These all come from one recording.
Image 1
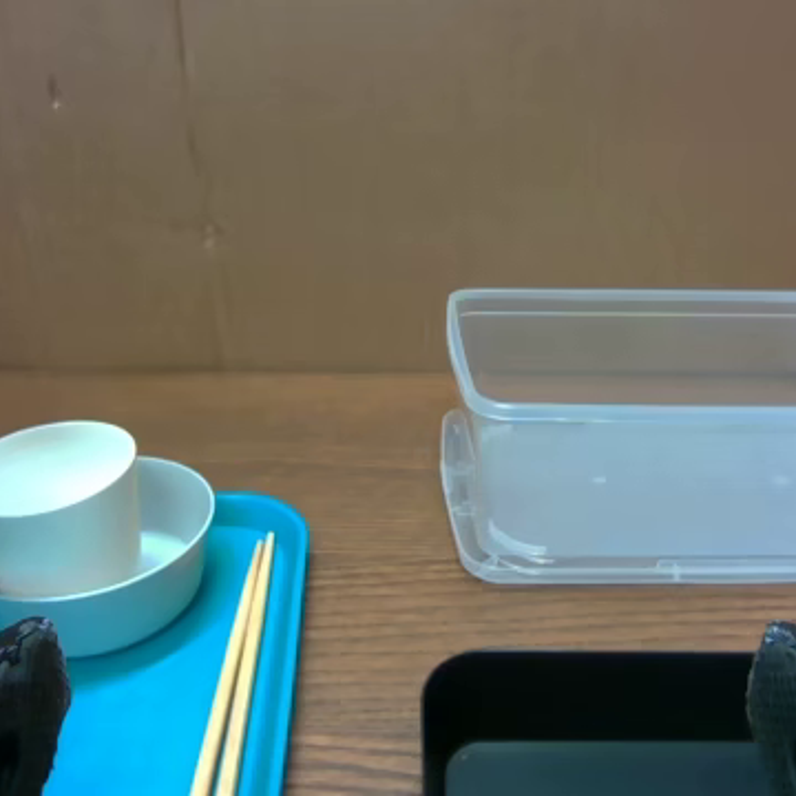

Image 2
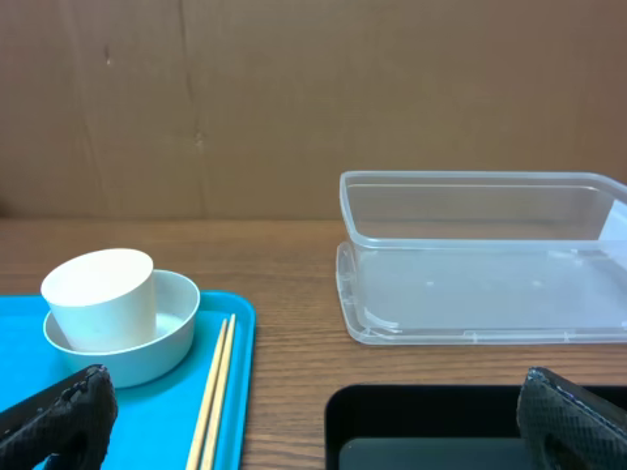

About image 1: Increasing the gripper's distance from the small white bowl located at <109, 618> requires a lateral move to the right.
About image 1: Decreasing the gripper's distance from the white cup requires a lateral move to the left.
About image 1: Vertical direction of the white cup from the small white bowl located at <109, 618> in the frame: up
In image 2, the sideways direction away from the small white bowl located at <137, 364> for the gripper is right.
